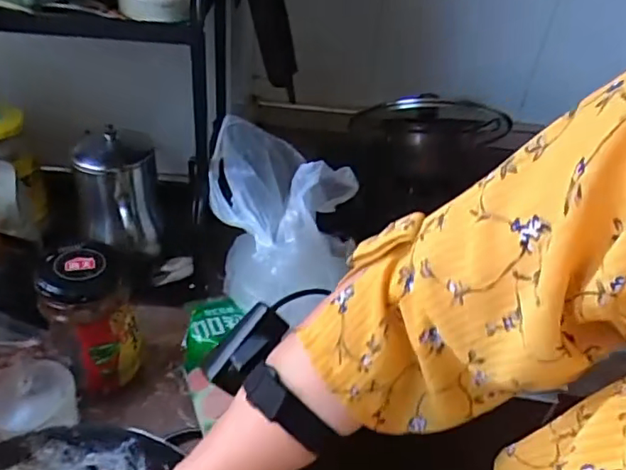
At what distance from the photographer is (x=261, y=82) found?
1.05 metres

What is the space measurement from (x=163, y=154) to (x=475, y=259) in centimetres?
61.7

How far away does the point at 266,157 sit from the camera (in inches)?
26.88

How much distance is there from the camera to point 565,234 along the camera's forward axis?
22.8cm

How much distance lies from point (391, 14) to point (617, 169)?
2.582 ft

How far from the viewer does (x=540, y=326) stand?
0.816 feet

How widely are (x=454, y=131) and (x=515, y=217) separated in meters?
0.58

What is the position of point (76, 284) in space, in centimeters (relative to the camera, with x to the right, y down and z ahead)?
(-21.4, 4.5, 48.4)

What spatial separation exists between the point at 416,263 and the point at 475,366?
64mm

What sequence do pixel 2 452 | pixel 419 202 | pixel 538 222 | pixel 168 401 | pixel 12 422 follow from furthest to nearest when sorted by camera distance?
pixel 419 202
pixel 168 401
pixel 12 422
pixel 2 452
pixel 538 222

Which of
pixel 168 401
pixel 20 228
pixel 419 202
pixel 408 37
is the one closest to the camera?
pixel 168 401

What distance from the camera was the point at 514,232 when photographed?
0.26 meters

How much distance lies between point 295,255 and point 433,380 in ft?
0.85

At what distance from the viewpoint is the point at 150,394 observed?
0.59 m

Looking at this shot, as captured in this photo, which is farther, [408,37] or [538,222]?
[408,37]

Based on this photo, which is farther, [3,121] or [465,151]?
[465,151]

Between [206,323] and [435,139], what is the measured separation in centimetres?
42.3

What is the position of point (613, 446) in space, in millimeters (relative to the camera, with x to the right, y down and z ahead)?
(139, 98, 261)

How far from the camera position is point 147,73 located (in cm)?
60.2

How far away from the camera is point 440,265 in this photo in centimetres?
29.3

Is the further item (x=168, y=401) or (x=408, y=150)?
(x=408, y=150)

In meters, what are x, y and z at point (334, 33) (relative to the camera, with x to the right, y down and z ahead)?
(0.035, -0.343, 0.935)

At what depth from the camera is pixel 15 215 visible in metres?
0.64
